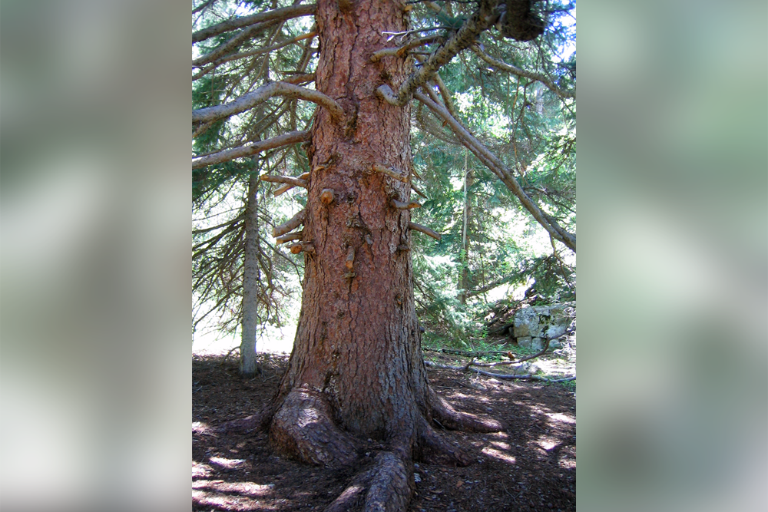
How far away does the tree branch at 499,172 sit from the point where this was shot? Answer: About 440.7 cm.
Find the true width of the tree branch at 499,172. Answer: About 9.4 cm, judging by the image.
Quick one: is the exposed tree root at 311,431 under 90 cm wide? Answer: yes
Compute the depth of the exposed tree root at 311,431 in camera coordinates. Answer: About 409.0 cm from the camera.
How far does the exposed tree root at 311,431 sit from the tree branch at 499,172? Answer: Straight line: 231.6 cm.
